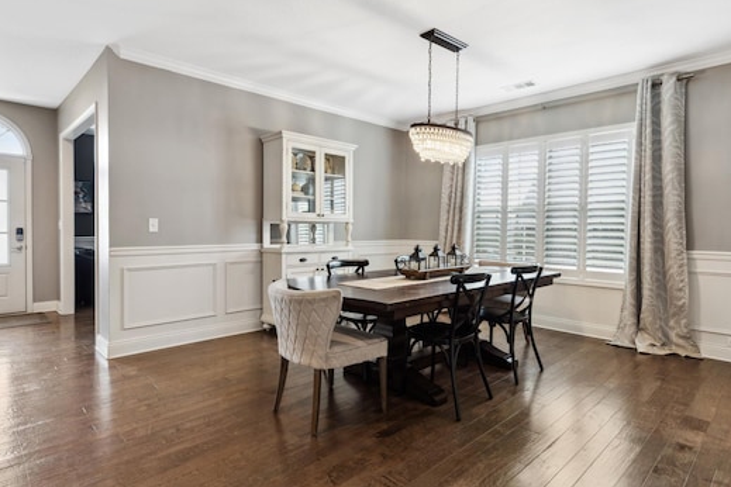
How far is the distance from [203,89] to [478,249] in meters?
3.79

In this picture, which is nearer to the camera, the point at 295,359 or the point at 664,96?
the point at 295,359

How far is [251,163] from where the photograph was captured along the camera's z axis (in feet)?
14.7

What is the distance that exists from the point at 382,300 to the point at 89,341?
333cm

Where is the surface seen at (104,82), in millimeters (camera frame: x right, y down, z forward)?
(-2286, -1416, 3453)

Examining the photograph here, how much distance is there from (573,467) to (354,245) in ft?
12.6

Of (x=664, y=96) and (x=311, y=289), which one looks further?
(x=664, y=96)

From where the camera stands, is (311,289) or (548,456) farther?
(311,289)

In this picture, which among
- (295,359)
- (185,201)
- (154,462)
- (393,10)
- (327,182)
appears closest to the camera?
(154,462)

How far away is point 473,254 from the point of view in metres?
5.55

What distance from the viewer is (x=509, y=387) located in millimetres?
3175

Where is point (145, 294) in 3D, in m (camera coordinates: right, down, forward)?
(-2.02, 0.47, 3.73)

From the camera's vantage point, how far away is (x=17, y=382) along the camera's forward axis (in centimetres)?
295

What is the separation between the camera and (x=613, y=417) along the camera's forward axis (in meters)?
2.74

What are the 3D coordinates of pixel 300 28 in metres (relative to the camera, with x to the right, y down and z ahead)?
(-0.51, -1.70, 3.19)

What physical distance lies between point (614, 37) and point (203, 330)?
452cm

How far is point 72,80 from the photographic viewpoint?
419 cm

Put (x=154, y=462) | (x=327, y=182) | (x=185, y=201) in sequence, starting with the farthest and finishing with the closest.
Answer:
(x=327, y=182)
(x=185, y=201)
(x=154, y=462)

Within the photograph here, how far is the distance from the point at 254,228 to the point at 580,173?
11.9 feet

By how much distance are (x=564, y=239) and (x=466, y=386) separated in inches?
97.4

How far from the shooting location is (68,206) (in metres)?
5.01

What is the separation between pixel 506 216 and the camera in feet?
17.3

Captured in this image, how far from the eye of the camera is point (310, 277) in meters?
3.35
